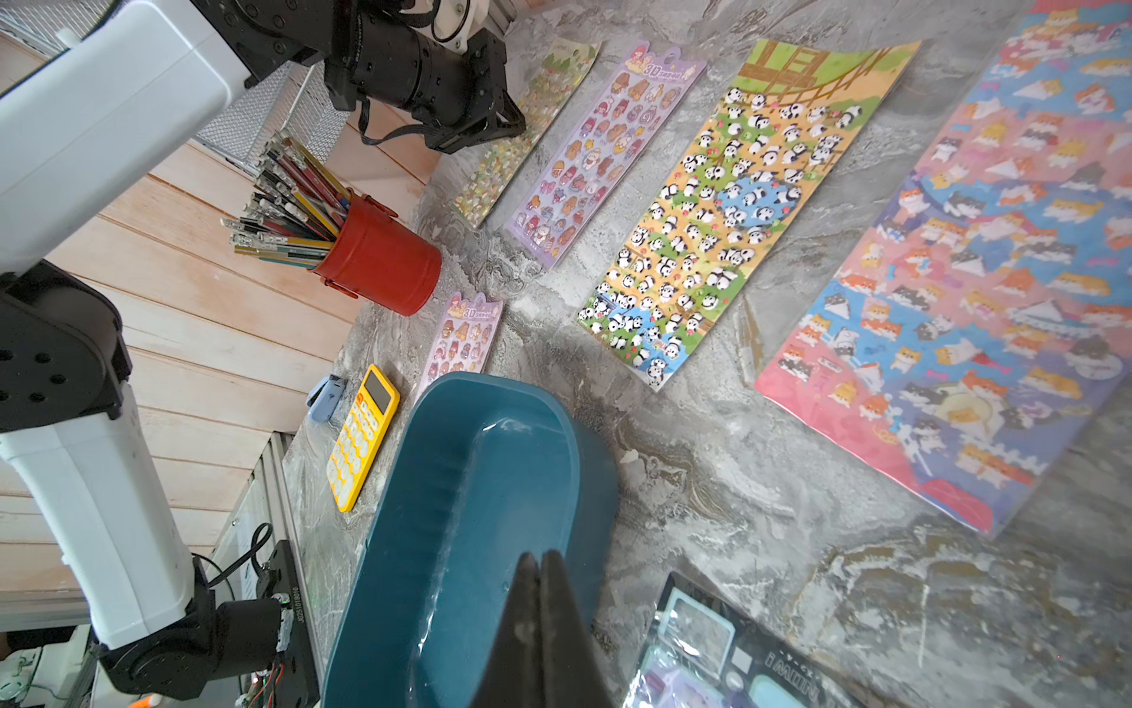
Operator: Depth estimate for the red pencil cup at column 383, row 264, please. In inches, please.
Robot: 17.0 inches
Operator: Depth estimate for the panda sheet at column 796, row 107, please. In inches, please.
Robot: 9.9 inches
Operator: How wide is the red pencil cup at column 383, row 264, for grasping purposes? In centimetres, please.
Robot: 11.3 centimetres
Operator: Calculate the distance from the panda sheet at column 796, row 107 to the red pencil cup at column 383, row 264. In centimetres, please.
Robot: 38.6 centimetres
